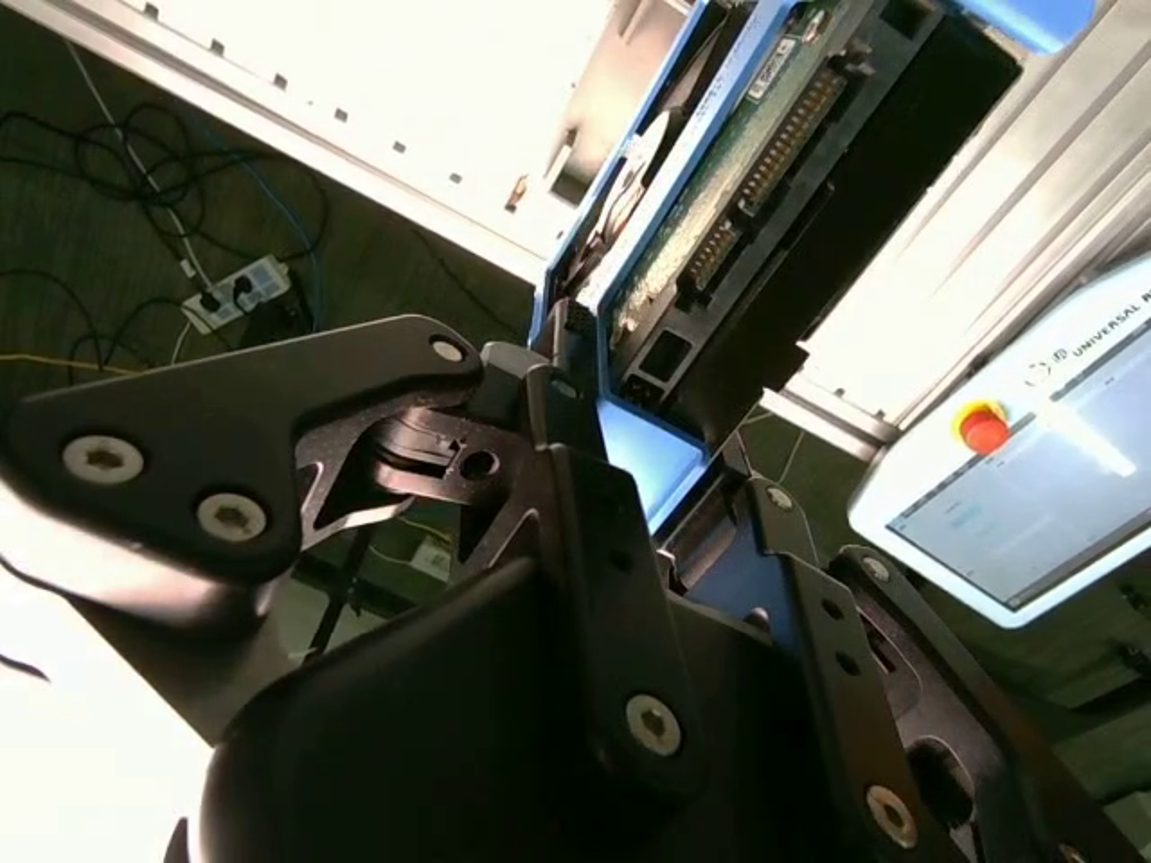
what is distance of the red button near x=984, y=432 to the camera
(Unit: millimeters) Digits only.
484
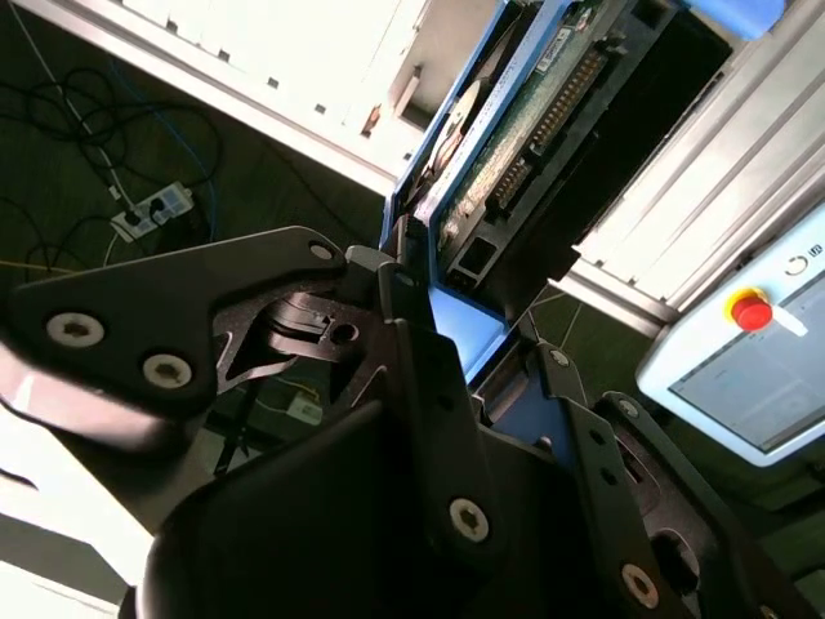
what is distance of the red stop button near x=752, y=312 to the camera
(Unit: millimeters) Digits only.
427
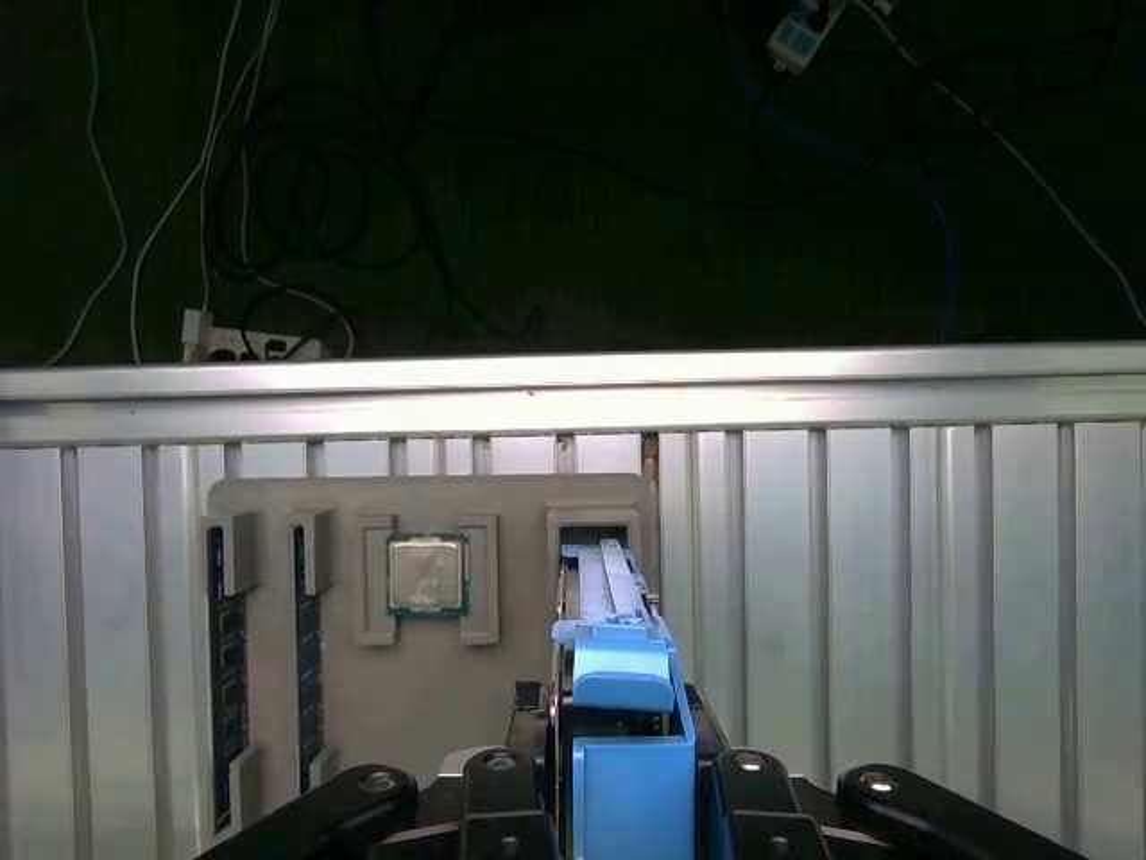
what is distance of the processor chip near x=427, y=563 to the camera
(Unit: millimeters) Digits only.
316
